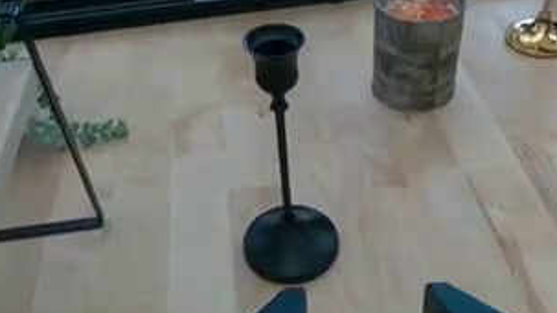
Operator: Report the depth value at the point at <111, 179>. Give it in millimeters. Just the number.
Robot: 503
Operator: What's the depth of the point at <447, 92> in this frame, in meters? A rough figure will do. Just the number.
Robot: 0.54
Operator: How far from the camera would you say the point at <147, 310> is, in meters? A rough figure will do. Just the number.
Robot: 0.40
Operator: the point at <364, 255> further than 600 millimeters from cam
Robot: No.
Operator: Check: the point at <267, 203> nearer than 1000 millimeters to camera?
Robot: Yes.
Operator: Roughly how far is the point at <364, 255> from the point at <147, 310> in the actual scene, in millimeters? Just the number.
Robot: 155
